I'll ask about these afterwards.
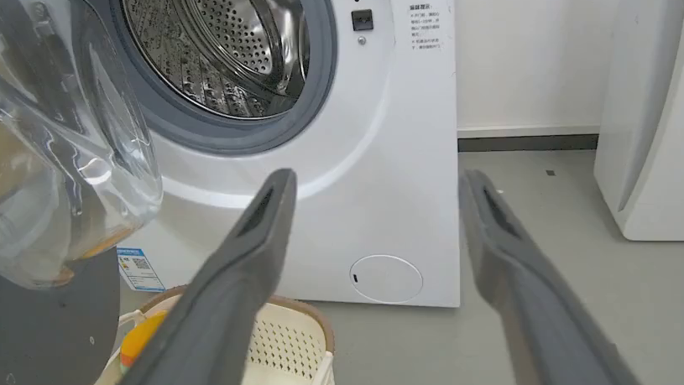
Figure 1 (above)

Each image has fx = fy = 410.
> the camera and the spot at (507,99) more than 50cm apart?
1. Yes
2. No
1
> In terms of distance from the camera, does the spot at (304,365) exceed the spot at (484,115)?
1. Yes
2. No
2
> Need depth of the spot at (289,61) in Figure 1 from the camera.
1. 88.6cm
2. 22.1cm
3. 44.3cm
1
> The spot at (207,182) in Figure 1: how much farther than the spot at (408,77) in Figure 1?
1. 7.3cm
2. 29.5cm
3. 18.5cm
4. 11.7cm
3
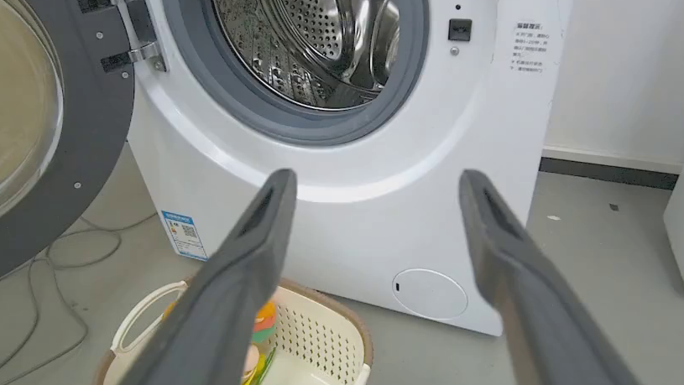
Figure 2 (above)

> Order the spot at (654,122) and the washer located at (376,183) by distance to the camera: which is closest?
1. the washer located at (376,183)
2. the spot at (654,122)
1
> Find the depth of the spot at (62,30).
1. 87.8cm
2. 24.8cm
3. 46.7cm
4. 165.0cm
3
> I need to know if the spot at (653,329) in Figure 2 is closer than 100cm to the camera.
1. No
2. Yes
2
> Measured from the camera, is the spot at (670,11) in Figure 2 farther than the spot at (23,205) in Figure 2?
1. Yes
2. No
1
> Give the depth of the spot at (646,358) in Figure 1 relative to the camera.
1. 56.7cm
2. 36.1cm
1
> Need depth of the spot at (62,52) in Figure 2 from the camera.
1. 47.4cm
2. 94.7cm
1
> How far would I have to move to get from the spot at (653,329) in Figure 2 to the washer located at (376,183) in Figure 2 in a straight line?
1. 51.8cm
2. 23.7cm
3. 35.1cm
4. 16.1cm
1
